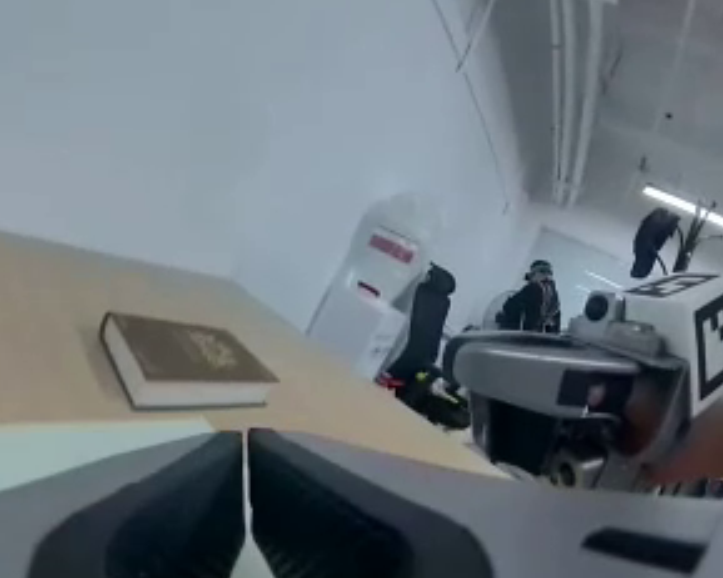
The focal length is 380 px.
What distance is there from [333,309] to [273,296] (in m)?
0.351

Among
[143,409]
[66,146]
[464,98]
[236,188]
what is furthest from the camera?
[464,98]

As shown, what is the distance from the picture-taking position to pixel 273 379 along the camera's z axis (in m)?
0.553

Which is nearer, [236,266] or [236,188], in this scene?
[236,188]

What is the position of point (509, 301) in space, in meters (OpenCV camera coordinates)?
(1.172, 0.110, 3.109)

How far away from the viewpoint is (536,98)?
11.354 feet

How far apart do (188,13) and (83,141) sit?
38.3 centimetres

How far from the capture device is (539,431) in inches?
10.05

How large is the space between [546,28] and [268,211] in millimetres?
3286

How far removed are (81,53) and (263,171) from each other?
24.57 inches

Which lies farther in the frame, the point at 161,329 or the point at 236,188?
the point at 236,188

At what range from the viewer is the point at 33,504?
0.056 meters

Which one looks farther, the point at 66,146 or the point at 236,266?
the point at 236,266

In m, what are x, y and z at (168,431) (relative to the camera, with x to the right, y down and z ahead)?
(-0.162, 0.133, 0.299)

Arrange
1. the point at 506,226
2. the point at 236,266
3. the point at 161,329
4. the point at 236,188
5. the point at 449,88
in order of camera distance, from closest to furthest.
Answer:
the point at 161,329 < the point at 236,188 < the point at 236,266 < the point at 449,88 < the point at 506,226

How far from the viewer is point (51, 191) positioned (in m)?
0.573

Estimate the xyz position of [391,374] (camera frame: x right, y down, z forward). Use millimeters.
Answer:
(196, 532, 2451)

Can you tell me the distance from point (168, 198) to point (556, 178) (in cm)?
453.9

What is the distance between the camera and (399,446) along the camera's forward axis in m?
0.685

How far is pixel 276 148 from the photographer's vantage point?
1.069 metres

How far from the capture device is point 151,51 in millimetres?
617

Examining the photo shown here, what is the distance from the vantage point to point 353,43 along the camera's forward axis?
1139 mm

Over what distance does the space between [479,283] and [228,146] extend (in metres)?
3.884
